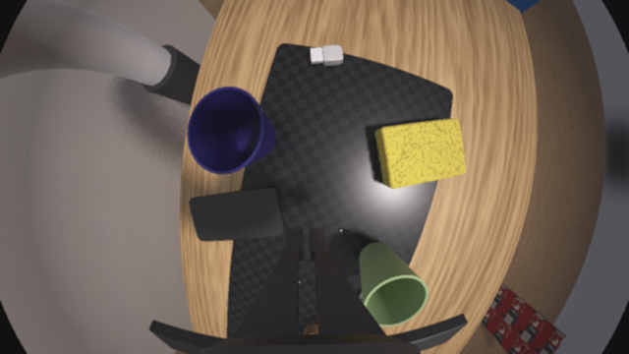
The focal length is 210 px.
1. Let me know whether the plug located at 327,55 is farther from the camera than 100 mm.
Yep.
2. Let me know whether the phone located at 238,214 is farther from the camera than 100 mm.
Yep.
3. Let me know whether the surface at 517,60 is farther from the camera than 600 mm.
Nope.
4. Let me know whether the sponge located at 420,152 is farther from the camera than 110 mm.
Yep.
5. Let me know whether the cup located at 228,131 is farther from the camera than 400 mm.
Nope.
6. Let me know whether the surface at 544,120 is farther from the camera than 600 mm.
Yep.
